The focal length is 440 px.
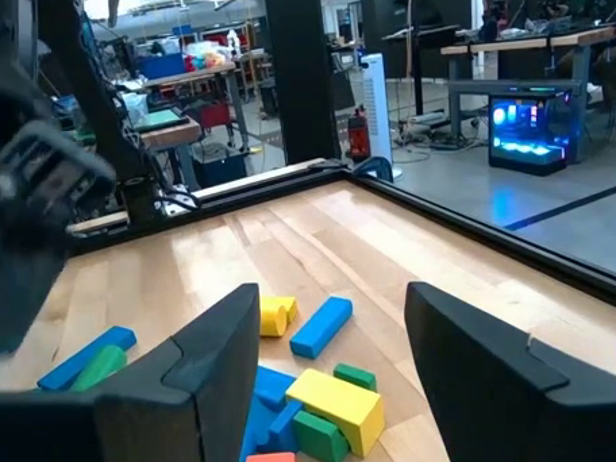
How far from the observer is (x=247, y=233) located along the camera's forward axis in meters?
0.670

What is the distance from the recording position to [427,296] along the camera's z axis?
0.094 meters

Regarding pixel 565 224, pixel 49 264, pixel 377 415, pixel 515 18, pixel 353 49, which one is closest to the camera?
pixel 49 264

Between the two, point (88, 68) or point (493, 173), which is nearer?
point (88, 68)

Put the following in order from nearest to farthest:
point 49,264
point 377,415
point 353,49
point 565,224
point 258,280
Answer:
1. point 49,264
2. point 377,415
3. point 258,280
4. point 565,224
5. point 353,49

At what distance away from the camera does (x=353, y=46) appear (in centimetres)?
411.9

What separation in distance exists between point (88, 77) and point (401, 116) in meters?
4.358

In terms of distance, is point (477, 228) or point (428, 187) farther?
point (428, 187)

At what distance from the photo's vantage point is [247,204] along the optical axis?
79.6 cm

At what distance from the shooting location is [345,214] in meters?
0.684

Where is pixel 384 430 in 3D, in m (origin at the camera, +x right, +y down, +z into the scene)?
(0.052, 0.136, 0.299)

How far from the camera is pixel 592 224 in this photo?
2.421 meters

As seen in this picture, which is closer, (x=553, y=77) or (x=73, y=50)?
(x=73, y=50)

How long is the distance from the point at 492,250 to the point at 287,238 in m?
0.269

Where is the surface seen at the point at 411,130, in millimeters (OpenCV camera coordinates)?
(1045, -1023, 4530)

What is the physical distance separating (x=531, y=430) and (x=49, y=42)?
64.2 cm

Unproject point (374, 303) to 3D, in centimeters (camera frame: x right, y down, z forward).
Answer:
(6.6, 7.2, 44.2)

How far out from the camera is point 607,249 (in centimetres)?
216.6

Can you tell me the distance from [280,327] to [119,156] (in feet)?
1.347

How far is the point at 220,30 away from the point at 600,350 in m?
4.059

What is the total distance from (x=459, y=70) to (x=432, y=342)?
427.7cm

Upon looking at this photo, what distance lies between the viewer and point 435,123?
4.381 m

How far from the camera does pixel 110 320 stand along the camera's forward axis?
19.15 inches
